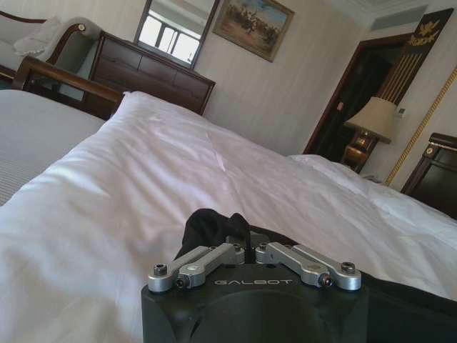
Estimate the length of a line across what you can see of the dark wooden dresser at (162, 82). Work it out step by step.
Real size ≈ 113.0 cm
Endpoints: (95, 55), (207, 100)
Size in pixels = √((207 − 95)² + (100 − 55)²) = 121 px
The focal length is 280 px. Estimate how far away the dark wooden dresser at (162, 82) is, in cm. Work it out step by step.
Depth = focal length × real size ÷ size in pixels = 280 × 113.0 ÷ 121 = 261.5 cm
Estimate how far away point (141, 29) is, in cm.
298.1
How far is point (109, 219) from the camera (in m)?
0.290
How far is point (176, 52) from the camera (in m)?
3.143
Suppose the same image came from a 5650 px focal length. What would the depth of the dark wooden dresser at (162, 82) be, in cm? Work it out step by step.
Depth = focal length × real size ÷ size in pixels = 5650 × 113.0 ÷ 121 = 5276.4 cm
